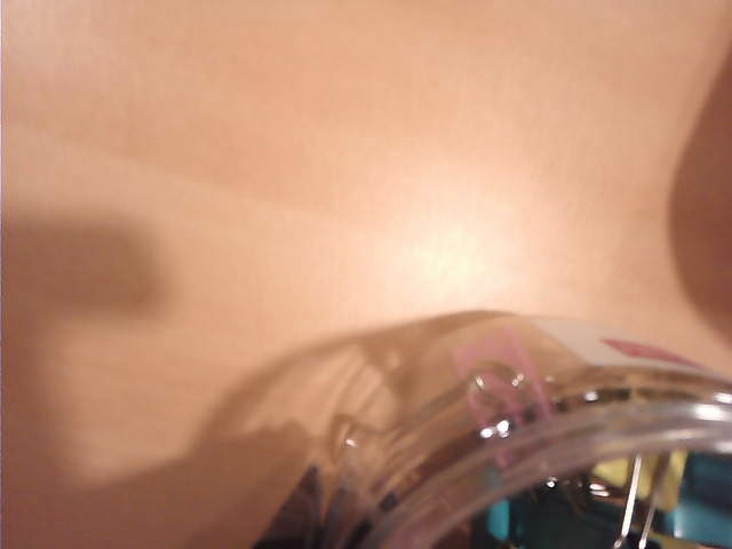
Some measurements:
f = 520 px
At what distance from the camera does pixel (353, 288) appear?
1) 0.072 m
2) 0.132 m
2
Judging from the image, how far is pixel (394, 154) from pixel (347, 167)?
0.013 m.
What is the distance between the camera and pixel (621, 287)?
1) 0.146 m
2) 0.212 m
1
How far is pixel (347, 167) from where the picture was taken?
1) 0.131 m
2) 0.070 m
3) 0.037 m
1
what is distance of pixel (394, 154) to the camera
1) 0.225 m
2) 0.133 m
3) 0.380 m
4) 0.642 m
2
Is pixel (178, 187) more than 0.07 m from where the picture was taken?
1) Yes
2) No
1
what's the real distance pixel (353, 288) to pixel (178, 187)
1) 0.048 m
2) 0.105 m
1
Less than 0.24 m from the camera: is that where pixel (70, 438) is?
1) Yes
2) No
1
